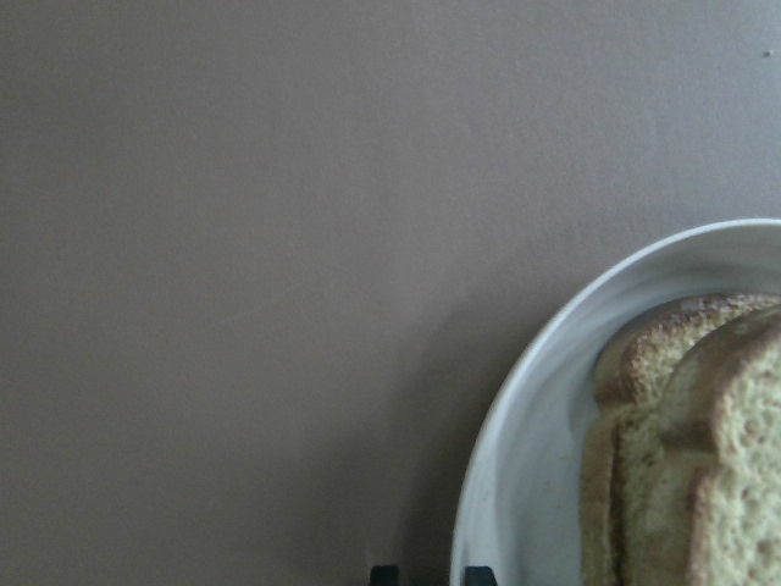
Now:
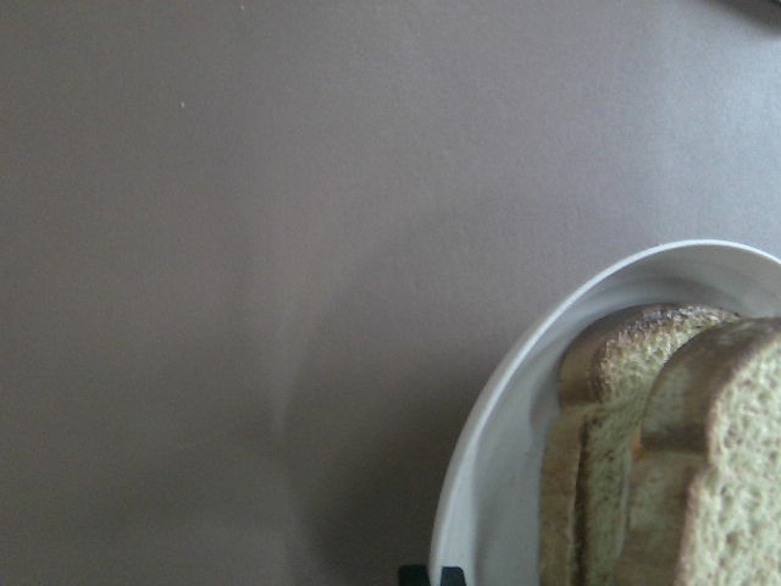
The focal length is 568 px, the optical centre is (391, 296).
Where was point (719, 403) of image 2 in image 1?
moved
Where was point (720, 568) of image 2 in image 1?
moved
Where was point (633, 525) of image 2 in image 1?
moved
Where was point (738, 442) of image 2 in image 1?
moved
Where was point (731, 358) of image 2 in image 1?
moved
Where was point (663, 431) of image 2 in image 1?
moved
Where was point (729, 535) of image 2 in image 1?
moved
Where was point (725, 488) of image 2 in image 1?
moved
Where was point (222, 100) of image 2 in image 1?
out of view
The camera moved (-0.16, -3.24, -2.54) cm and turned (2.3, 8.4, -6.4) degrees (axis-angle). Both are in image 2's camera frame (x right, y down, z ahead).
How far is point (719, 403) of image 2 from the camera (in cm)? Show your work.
In image 1: it moved, so can't triangulate
Estimated depth ~ 13.9 cm
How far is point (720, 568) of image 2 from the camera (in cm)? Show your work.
In image 1: it moved, so can't triangulate
Estimated depth ~ 13.5 cm
